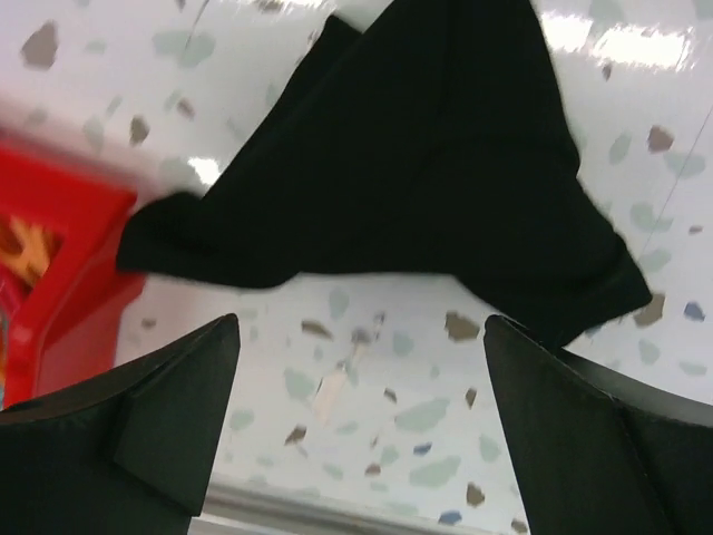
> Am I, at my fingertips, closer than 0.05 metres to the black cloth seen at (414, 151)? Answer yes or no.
no
